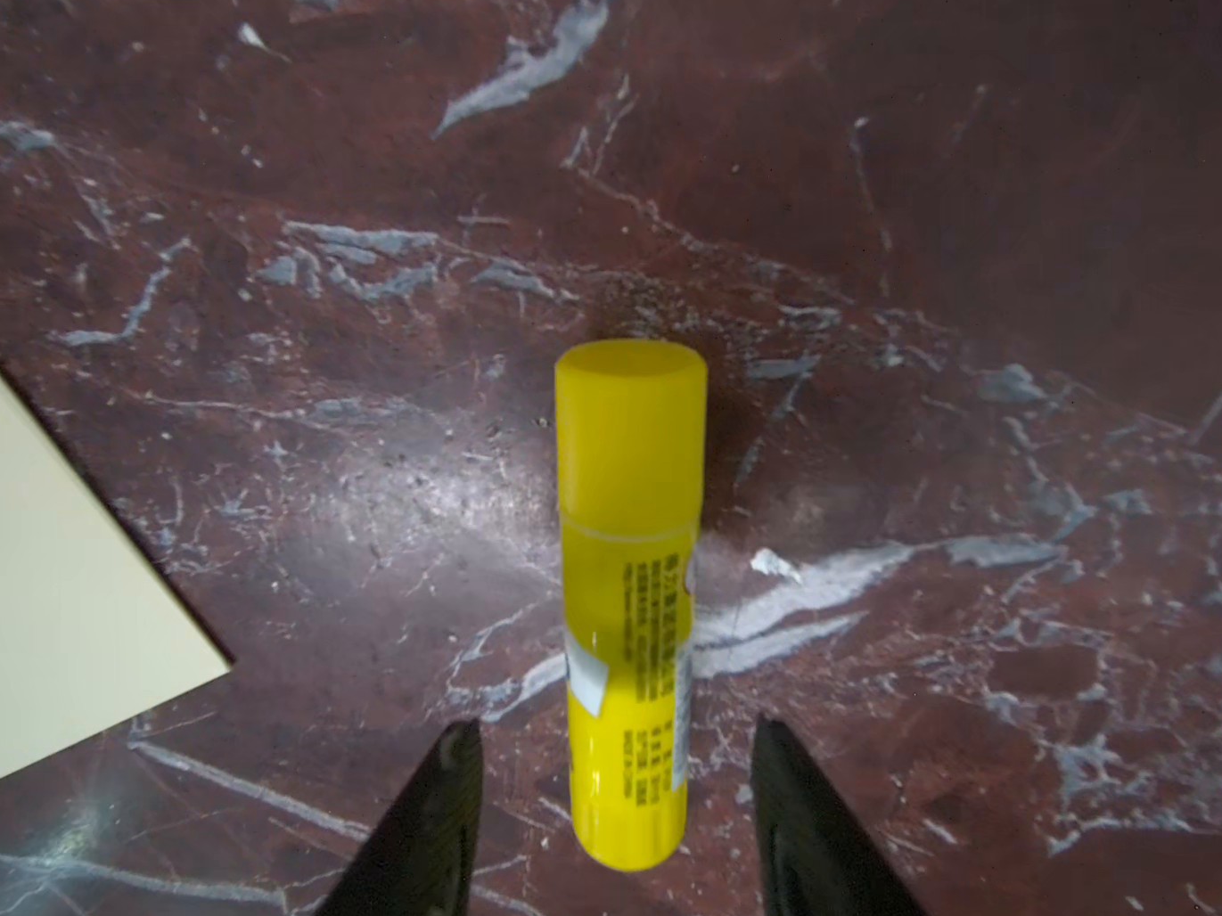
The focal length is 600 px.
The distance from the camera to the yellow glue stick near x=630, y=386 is 0.09 metres.
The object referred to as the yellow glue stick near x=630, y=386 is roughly 0.10 metres long.
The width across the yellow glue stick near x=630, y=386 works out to 0.02 metres.
